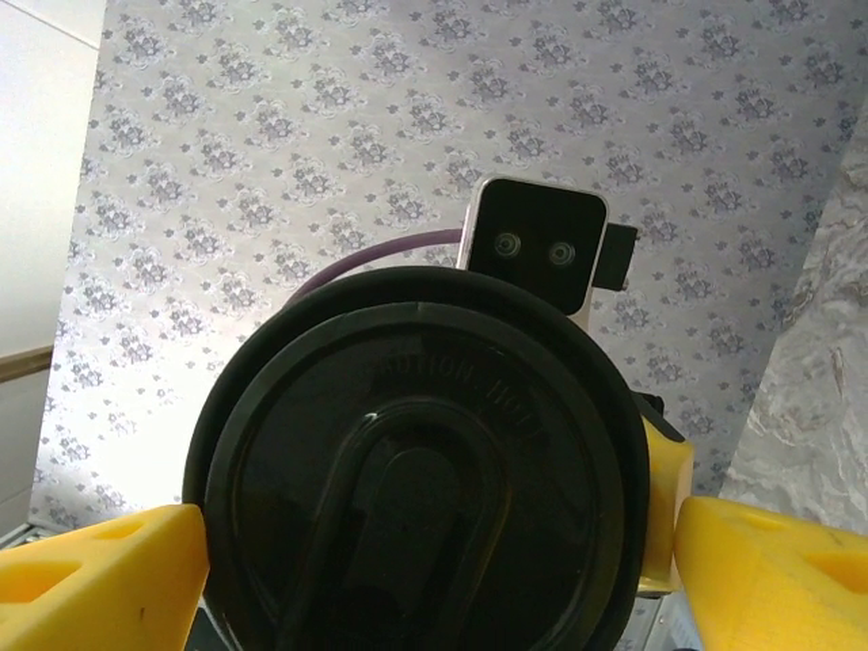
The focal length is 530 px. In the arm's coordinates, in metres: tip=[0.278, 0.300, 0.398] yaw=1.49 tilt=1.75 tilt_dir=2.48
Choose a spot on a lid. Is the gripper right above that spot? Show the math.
Lid: at (422, 475)
Going straight down, the gripper lands at: (441, 526)
Gap right in the image ≈ 0.007 m, ignoring height (the point only appears left of the landing spot because of the viewpoint)
Gap up in the image ≈ -0.001 m
Image right, in the arm's axes = (cos(yaw), sin(yaw)) = (cos(1.49), sin(1.49)) = (0.081, 0.997)
Image up, in the arm's axes = (-sin(yaw), cos(yaw)) = (-0.997, 0.081)
Move = gap right × image right + gap up × image up = 0.007 × (0.081, 0.997) + (-0.001) × (-0.997, 0.081) = (0.002, 0.007) m
New position = tip + move = (0.278, 0.300) + (0.002, 0.007) = (0.280, 0.307) m
Length of the move = √(0.002² + 0.007²) = 0.007 m
Lined up (within 0.02 m)? 0.007 < 0.02, so yes
